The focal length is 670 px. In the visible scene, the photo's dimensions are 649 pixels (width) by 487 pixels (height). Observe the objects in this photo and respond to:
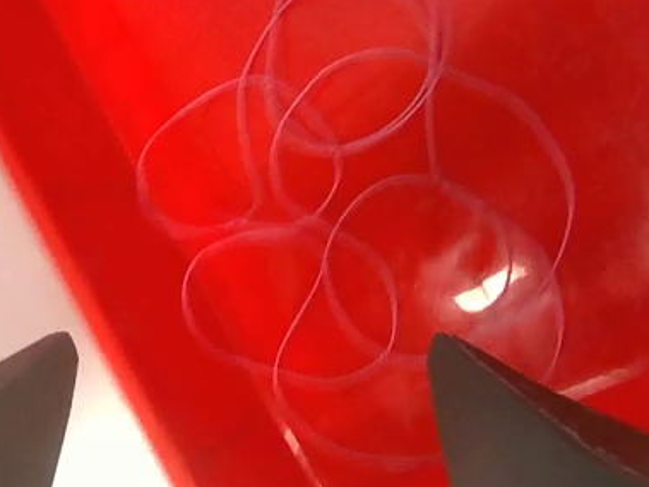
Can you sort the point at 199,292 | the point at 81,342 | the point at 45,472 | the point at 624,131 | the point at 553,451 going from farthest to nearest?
the point at 199,292 → the point at 81,342 → the point at 624,131 → the point at 45,472 → the point at 553,451

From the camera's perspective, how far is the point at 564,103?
0.284m

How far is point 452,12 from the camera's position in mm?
297

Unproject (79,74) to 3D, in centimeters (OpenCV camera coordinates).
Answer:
(-13.9, -9.6, 37.1)

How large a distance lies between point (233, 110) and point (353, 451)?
0.602 feet

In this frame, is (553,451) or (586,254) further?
(586,254)

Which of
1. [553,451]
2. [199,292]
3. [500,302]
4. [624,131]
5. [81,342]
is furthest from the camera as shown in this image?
[199,292]

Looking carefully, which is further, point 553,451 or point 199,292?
point 199,292

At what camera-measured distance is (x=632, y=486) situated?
0.242 ft

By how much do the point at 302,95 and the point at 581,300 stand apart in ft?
0.512

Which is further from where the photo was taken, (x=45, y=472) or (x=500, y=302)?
(x=500, y=302)

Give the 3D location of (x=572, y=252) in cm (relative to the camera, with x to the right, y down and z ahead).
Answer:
(10.2, 0.4, 28.8)

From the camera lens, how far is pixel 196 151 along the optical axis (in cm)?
35.4

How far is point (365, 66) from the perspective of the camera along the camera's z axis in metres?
0.314

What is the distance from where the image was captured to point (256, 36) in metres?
0.335

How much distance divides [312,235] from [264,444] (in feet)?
0.358

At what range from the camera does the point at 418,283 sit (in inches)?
12.37

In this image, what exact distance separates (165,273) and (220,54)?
0.116 meters

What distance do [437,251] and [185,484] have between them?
6.10 inches

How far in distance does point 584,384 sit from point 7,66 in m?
0.313

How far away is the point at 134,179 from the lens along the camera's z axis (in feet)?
1.184

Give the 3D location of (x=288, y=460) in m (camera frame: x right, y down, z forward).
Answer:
(-0.019, 0.113, 0.342)

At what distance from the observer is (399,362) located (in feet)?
1.055
